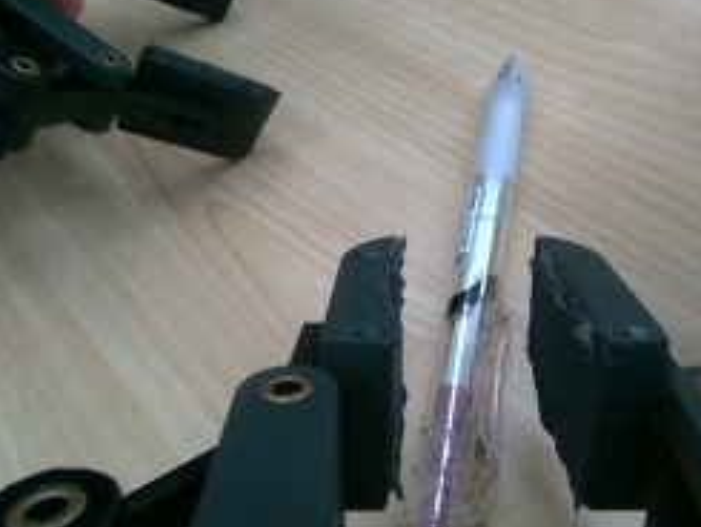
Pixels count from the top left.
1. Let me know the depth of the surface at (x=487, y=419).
12.3 centimeters
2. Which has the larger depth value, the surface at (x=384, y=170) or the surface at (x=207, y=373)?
The surface at (x=384, y=170)
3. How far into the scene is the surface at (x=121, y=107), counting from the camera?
16.6 centimeters
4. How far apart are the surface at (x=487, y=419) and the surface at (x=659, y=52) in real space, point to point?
13.3 centimeters
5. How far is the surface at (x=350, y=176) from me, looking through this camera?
18.0 centimeters
